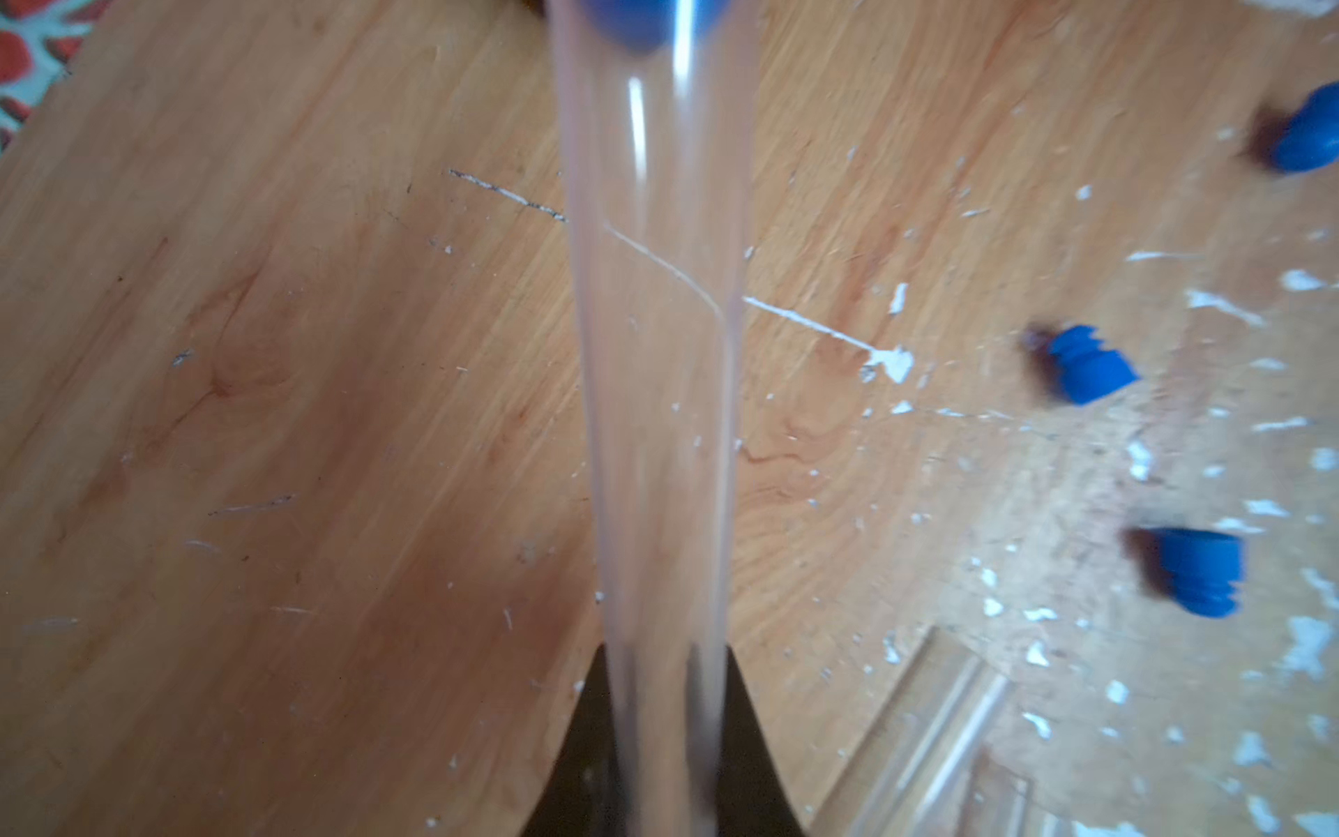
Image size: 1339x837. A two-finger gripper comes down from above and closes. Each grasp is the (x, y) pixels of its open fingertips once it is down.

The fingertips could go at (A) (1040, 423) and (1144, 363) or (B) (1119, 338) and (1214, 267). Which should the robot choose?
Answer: A

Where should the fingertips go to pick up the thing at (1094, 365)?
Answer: [[1023, 399], [1124, 335]]

